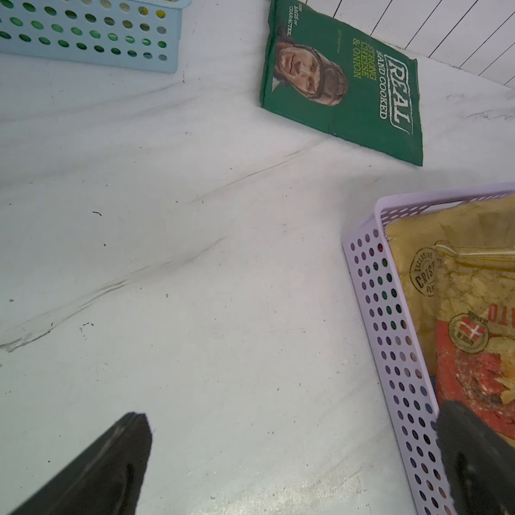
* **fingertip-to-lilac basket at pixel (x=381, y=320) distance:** 24.0 cm
